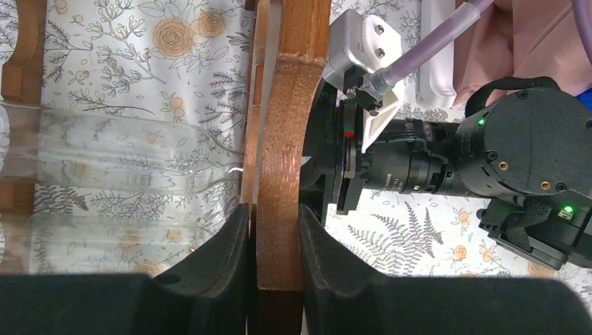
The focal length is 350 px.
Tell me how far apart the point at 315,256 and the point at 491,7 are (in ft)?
1.355

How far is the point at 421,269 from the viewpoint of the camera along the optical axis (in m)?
0.408

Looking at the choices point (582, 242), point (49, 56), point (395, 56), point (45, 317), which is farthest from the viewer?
point (49, 56)

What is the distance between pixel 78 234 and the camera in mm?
330

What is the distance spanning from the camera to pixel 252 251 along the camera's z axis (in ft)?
0.362

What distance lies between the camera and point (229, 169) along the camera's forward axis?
35.7 cm

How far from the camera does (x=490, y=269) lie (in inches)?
16.81

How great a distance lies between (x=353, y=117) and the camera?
8.98 inches

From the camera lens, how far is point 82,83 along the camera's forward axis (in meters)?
0.325

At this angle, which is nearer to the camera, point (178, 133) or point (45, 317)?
point (45, 317)

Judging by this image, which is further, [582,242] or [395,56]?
[582,242]

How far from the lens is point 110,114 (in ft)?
1.088

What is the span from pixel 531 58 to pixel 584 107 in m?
0.163

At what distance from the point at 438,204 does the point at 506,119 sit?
0.244 m

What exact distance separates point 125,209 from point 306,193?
0.195 meters

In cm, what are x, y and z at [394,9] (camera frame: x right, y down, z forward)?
(10.9, -17.6, 38.5)

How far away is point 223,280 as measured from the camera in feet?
0.229

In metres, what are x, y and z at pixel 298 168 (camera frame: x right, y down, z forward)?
(0.000, 0.000, 0.118)

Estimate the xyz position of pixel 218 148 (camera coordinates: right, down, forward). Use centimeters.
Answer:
(-8.1, -2.0, 35.4)

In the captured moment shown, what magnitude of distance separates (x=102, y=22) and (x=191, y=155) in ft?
0.508

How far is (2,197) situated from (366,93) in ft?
1.038

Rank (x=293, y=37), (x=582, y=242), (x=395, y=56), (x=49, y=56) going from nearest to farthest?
(x=293, y=37), (x=395, y=56), (x=582, y=242), (x=49, y=56)

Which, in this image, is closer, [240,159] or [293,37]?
[293,37]
